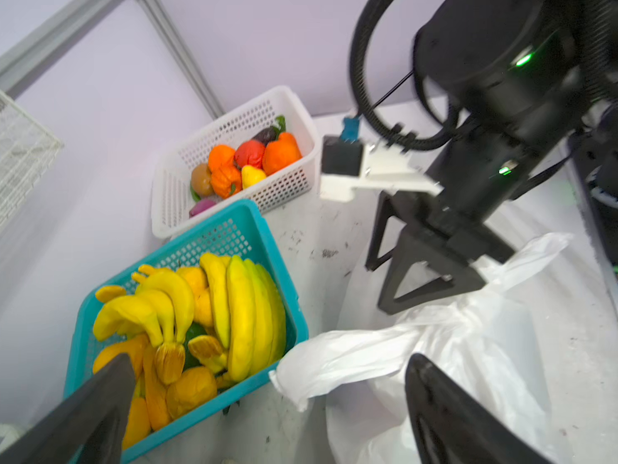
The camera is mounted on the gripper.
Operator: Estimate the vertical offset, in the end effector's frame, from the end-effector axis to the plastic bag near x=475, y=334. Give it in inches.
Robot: down 3.1
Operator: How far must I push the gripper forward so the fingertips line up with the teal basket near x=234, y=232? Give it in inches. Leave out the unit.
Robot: 14.5
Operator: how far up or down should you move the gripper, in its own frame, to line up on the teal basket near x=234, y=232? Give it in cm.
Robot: down 16.6
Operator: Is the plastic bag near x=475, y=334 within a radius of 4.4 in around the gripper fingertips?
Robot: No
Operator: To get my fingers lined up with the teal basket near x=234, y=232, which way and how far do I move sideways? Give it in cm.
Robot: left 6.3
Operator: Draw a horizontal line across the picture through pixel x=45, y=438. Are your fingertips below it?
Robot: No
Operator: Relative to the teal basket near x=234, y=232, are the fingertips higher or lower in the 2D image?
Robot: Lower
